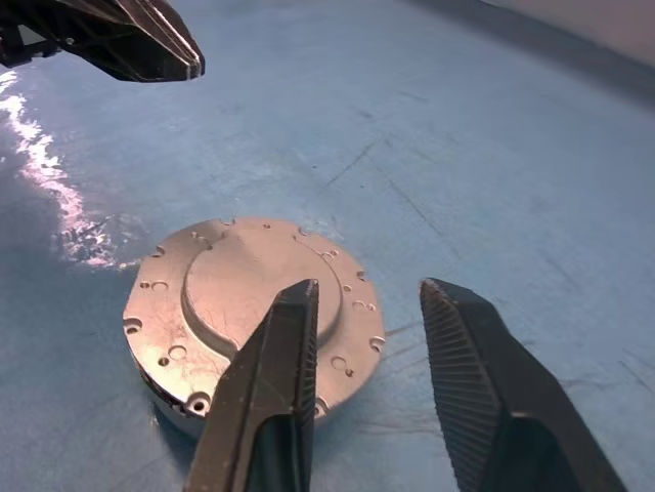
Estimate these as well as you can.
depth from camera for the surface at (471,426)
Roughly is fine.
about 7 cm
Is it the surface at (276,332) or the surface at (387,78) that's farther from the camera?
the surface at (387,78)
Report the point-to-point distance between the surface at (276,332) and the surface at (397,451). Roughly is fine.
about 11 cm
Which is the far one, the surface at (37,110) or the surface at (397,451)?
the surface at (37,110)
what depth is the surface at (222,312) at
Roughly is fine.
about 14 cm
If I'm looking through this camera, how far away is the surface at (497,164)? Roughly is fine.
about 30 cm
